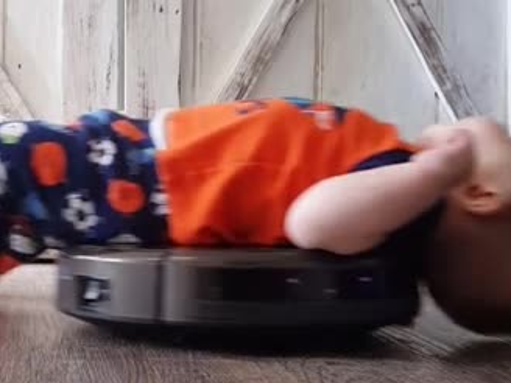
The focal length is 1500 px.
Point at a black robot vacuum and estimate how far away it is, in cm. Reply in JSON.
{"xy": [234, 288], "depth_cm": 133.6}
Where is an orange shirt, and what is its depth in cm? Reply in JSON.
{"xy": [256, 165], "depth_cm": 144.8}
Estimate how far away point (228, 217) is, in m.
1.468
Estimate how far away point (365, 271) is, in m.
1.359
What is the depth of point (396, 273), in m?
1.355
